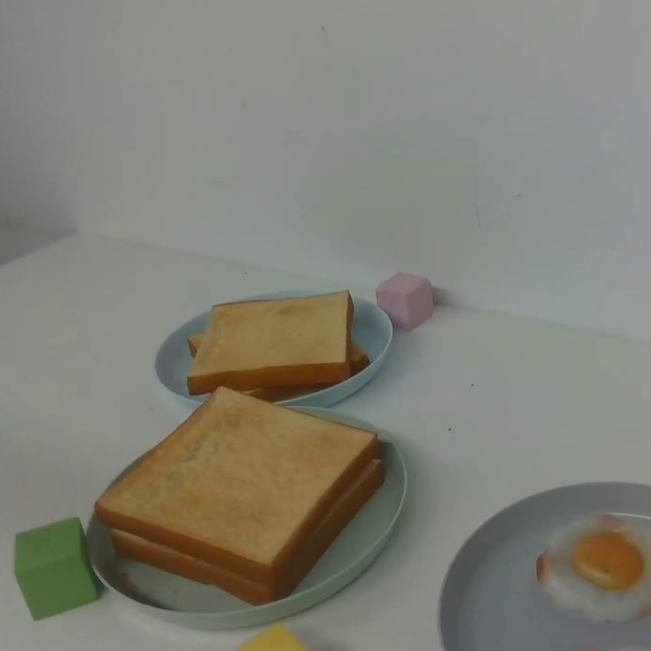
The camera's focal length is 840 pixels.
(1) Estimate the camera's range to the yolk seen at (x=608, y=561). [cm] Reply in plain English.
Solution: The camera is 45.1 cm from the yolk seen at (x=608, y=561).
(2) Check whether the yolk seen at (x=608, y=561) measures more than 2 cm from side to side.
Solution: yes
